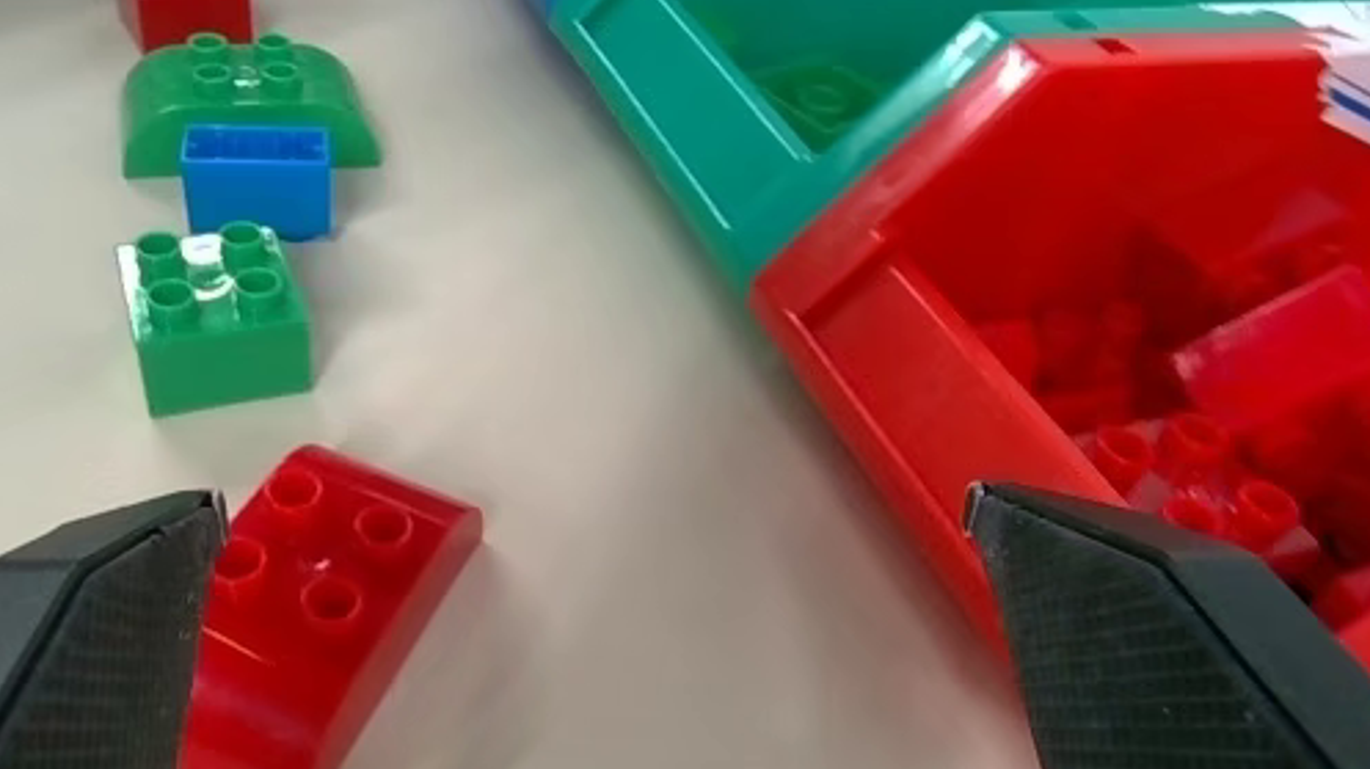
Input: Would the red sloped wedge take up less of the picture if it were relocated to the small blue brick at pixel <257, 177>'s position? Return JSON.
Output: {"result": "yes"}
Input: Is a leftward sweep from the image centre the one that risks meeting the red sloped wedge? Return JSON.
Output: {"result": "yes"}
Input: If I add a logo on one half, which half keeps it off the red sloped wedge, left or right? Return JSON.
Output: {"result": "right"}
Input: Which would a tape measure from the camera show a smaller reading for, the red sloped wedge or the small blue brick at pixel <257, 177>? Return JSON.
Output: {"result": "the red sloped wedge"}
